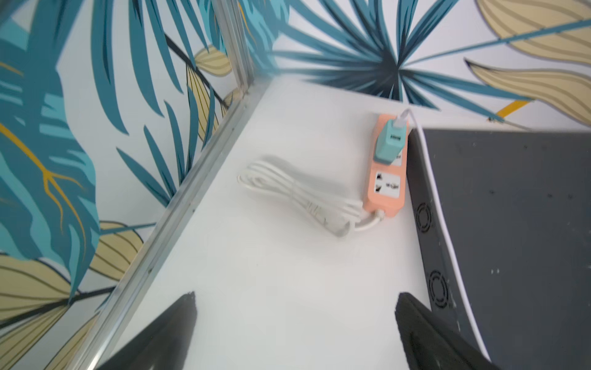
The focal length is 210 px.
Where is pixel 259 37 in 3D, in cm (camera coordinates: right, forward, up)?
(-6.7, 38.2, 25.4)

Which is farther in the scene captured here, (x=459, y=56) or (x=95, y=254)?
(x=459, y=56)

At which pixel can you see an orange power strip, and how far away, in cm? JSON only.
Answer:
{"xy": [385, 179], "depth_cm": 28.7}

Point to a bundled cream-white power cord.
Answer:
(297, 192)

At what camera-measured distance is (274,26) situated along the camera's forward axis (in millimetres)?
357

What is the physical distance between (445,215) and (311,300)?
18.9 centimetres

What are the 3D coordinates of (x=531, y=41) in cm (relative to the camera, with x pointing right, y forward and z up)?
(30.4, 26.6, 17.3)

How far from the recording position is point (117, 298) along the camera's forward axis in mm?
277

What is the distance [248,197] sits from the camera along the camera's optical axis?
1.070 ft

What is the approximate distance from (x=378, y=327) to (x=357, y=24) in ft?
1.276

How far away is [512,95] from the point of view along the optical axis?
0.322 metres

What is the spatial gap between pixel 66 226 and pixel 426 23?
526mm

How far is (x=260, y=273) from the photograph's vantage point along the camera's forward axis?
273 mm

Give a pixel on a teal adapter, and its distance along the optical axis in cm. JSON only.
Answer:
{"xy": [390, 141], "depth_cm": 26.3}

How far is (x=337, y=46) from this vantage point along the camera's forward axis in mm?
349

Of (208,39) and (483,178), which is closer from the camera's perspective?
(483,178)

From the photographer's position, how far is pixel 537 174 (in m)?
0.269

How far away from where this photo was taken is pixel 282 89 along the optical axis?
434 millimetres

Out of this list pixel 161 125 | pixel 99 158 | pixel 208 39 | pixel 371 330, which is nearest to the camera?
pixel 371 330

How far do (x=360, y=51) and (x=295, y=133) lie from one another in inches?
6.51
